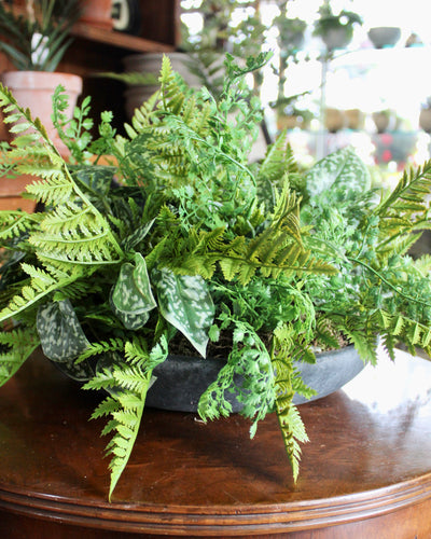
**Question:** How far into the scene is the green fern frond at (287, 391), counting from the camera? (in cm) Tell me briefly.
**Answer:** It's about 89.6 cm away.

**Question:** How wide is the variegated leaf at (185, 305) where the fingers would close on it? (in cm) Tell me briefly.
**Answer:** Close to 5.6 cm.

**Question:** How long do you think the variegated leaf at (185, 305) is? (in cm) Tell me briefly.
**Answer:** Roughly 10.5 cm at its longest.

